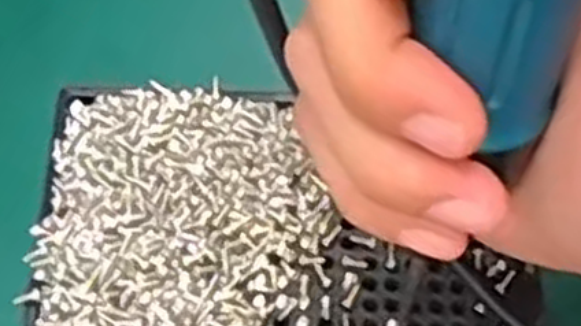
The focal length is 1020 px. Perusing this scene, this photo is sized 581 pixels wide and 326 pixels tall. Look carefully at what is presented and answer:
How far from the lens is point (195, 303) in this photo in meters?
0.271

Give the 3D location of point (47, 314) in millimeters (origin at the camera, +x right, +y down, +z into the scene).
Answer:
(-64, 40, 267)

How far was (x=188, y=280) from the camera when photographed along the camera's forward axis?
10.76 inches

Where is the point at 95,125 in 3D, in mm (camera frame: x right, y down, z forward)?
(-56, -11, 291)

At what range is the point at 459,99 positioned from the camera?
0.589 ft

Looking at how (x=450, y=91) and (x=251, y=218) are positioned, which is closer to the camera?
(x=450, y=91)

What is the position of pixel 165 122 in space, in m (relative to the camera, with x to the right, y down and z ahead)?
(-0.036, -0.012, 0.289)

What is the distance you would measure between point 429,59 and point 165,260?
11.9 cm

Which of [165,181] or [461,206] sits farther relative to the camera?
[165,181]

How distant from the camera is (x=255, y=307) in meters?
0.277

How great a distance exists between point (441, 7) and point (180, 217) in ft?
0.413

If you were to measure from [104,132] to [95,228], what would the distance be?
3.0cm

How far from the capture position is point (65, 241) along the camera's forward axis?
275mm

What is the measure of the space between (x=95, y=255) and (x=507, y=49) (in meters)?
0.136

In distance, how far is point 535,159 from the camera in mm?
203

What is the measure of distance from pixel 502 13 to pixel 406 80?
0.065 ft

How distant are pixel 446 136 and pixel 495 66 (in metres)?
0.015

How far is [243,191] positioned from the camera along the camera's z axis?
28.6 cm

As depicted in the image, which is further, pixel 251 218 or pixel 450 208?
pixel 251 218

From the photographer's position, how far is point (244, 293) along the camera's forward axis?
10.92 inches

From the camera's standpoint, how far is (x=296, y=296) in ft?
0.918
